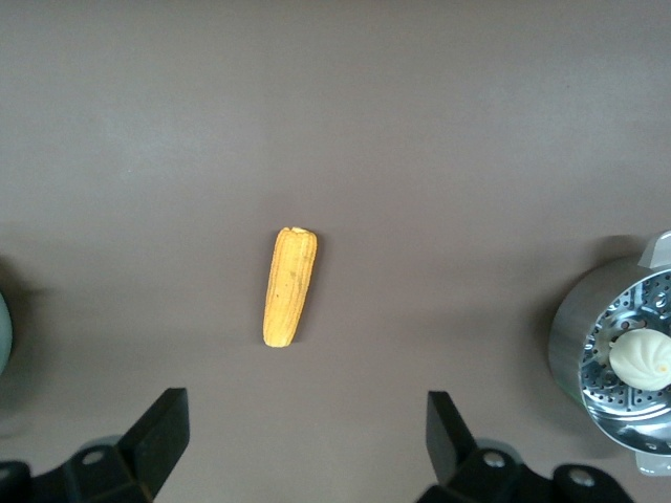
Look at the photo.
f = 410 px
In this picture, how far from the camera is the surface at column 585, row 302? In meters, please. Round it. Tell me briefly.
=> Maybe 0.49 meters.
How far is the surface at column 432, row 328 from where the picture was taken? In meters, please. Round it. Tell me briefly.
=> Roughly 0.55 meters.
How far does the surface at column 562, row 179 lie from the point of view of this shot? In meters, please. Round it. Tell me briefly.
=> Looks like 0.51 meters.
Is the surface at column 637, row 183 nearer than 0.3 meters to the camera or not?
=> no
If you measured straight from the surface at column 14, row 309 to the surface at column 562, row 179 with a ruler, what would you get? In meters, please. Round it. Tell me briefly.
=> It's about 0.75 meters.
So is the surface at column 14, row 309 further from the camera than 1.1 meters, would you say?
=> no
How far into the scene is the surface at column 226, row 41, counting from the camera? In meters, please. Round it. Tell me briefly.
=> The surface at column 226, row 41 sits about 0.49 meters away.
